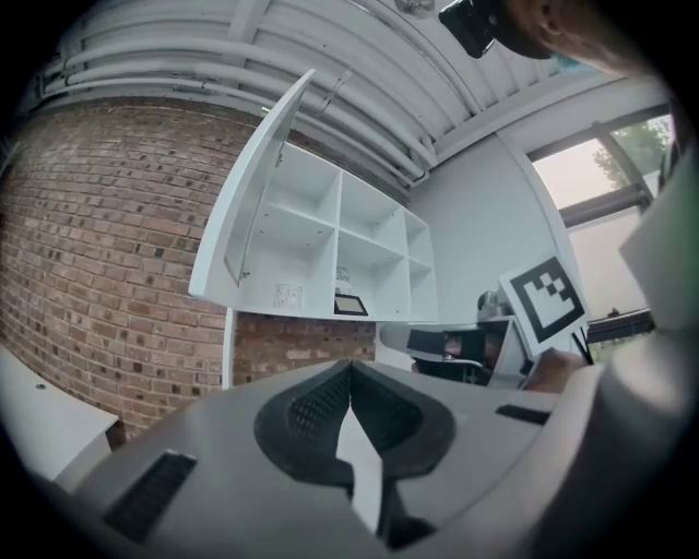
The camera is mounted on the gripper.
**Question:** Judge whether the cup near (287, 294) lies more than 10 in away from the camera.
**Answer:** Yes

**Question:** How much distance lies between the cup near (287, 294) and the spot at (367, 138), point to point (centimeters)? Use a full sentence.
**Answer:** Between the cup near (287, 294) and the spot at (367, 138), the distance is 121.1 cm.

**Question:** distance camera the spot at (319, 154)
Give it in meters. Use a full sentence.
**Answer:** The spot at (319, 154) sits 1.040 m from the camera.

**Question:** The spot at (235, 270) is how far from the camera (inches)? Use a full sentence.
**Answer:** From where the picture was taken, the spot at (235, 270) is about 10.2 in away.

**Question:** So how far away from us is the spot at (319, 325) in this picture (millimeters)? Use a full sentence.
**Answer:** The spot at (319, 325) is at a depth of 808 mm.

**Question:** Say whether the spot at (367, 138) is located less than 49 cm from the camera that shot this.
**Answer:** No

